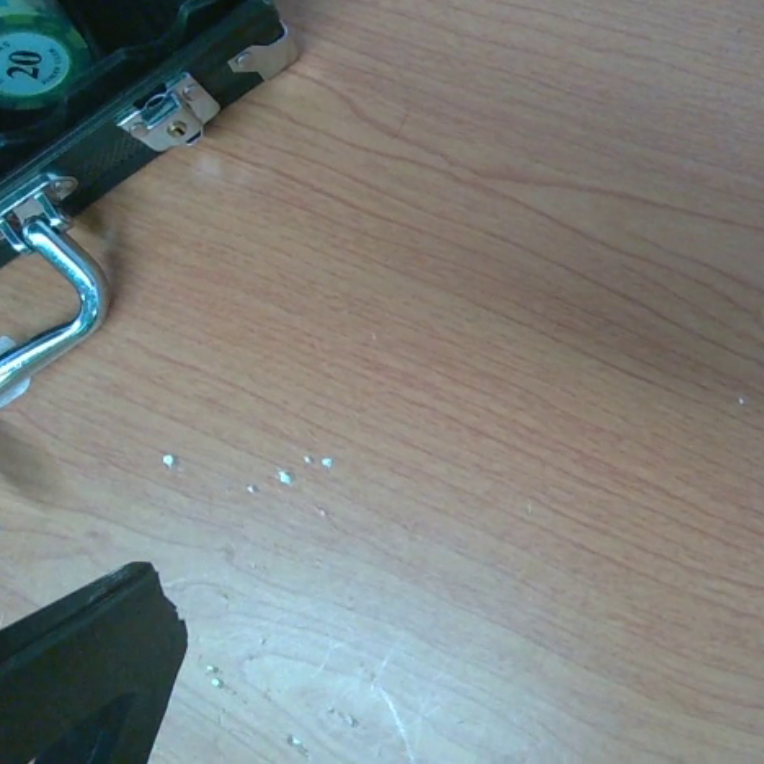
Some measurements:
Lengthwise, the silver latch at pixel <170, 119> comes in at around 3 cm.
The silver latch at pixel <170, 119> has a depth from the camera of 20 cm.
